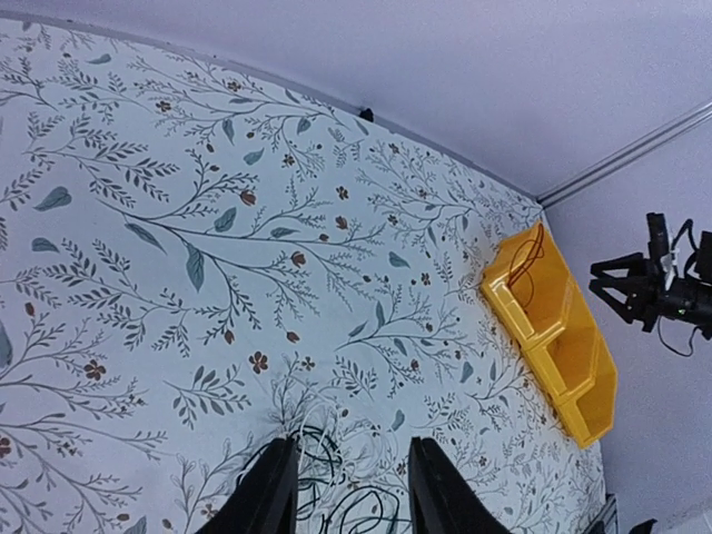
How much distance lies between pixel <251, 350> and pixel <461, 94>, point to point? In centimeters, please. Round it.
47 cm
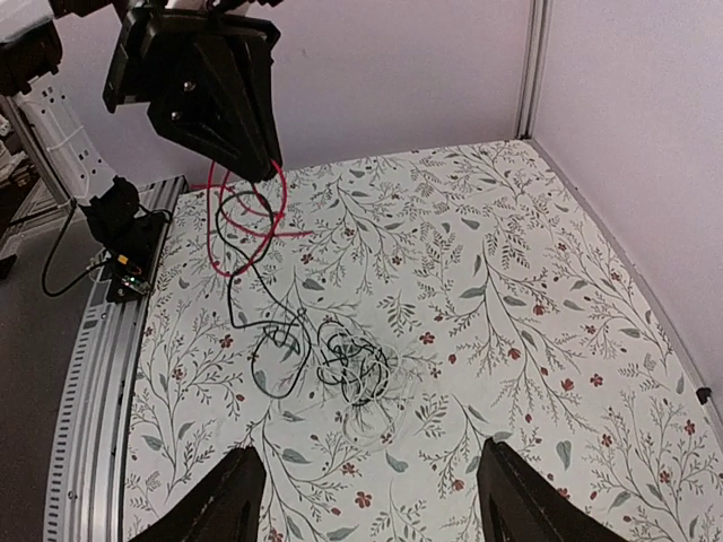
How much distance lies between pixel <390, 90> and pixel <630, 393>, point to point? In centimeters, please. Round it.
63 cm
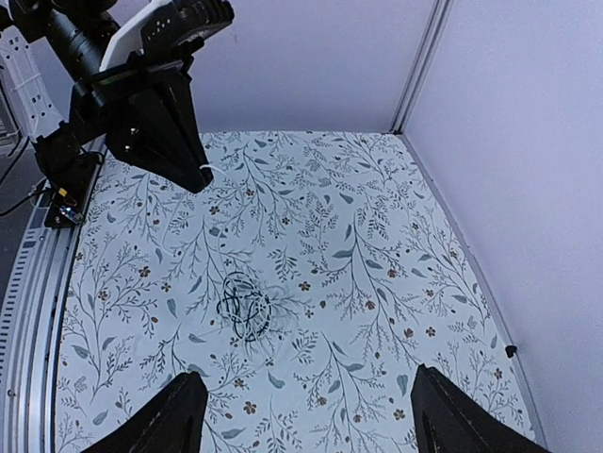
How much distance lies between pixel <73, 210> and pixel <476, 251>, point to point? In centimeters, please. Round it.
77 cm
